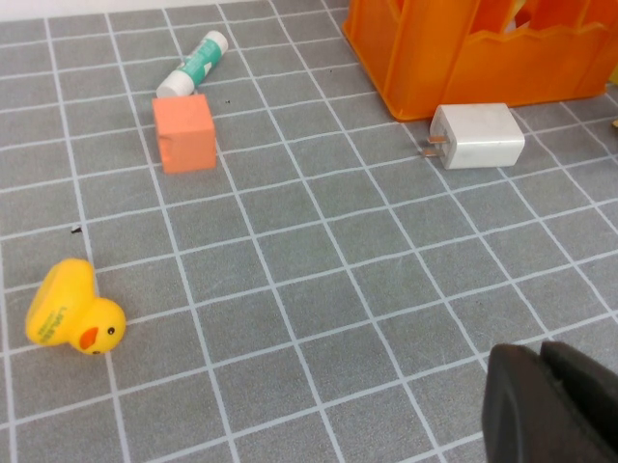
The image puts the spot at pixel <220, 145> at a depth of 425 mm.
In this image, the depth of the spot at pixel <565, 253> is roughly 394 mm.
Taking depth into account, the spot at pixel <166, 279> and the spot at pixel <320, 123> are 180 mm apart.
